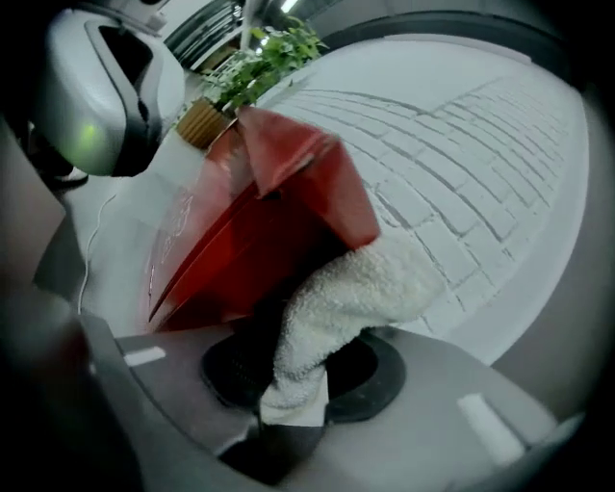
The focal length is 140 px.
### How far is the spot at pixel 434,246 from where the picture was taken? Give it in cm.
~19.2 centimetres

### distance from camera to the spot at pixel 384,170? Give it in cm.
~27.7 centimetres

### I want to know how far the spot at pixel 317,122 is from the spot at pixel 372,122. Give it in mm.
~252 millimetres

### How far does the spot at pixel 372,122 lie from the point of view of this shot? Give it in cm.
~33.7 centimetres

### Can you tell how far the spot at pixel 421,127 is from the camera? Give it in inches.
~10.0 inches

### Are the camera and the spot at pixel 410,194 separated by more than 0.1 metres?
yes

